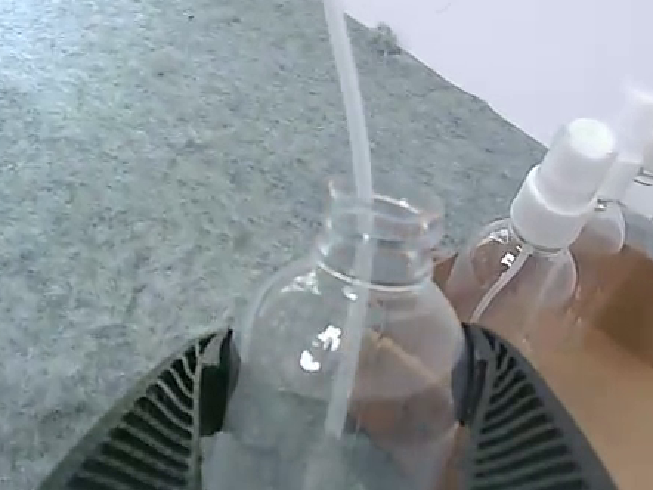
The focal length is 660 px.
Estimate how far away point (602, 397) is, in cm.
30.2
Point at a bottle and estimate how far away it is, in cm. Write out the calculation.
Location: (299, 489)
Opposite edges: (240, 366), (452, 396)
Span in pixels = √((452 - 240)² + (396 - 366)²) = 214 px
Physical span ≈ 3.8 cm
Depth = focal length · physical span / span in pixels = 660 · 3.8 / 214 = 11.7 cm
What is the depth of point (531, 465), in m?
0.091
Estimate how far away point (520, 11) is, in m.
0.487
